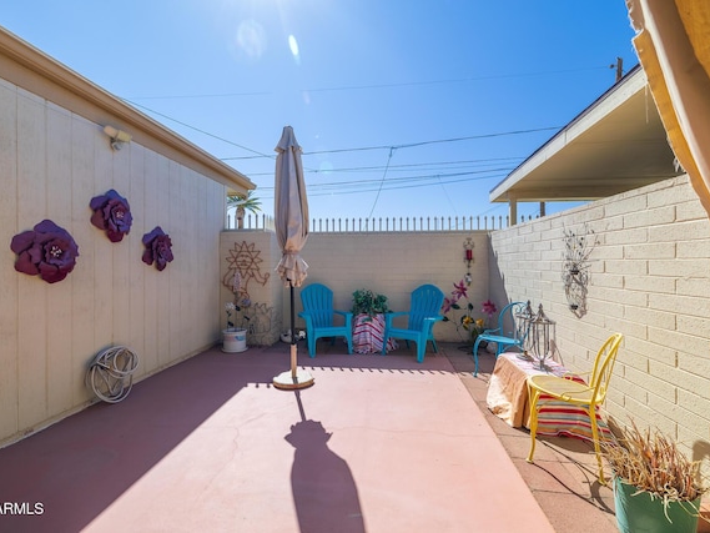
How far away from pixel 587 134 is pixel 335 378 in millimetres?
3694

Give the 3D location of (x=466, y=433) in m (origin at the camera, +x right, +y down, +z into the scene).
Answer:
(0.85, 1.28, 2.53)

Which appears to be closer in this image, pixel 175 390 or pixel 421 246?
pixel 175 390

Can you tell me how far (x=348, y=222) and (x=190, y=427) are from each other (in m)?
3.94

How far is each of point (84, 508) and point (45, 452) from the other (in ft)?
2.88

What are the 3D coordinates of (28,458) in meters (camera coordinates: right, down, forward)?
(-2.19, 1.28, 2.19)

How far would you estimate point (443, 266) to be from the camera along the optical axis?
5501mm

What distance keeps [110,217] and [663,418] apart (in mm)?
4573

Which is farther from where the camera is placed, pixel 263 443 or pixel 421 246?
pixel 421 246

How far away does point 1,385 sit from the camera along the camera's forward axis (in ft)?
7.66

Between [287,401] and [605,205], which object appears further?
[287,401]

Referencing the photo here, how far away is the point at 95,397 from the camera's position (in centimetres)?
308

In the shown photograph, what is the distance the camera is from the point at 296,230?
3582 millimetres

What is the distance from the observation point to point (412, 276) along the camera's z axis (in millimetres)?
5553

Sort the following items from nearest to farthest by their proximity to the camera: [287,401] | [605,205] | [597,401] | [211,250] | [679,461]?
[679,461] → [597,401] → [605,205] → [287,401] → [211,250]

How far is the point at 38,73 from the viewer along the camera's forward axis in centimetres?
261

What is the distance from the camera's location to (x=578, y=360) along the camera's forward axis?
2875mm

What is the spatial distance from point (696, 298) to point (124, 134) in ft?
15.4

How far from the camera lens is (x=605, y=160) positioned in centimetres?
436

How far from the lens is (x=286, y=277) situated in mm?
3683

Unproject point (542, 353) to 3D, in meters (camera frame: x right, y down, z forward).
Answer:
(2.00, 0.93, 3.53)

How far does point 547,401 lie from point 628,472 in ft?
3.23

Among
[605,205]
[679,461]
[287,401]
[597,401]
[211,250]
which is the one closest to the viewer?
[679,461]
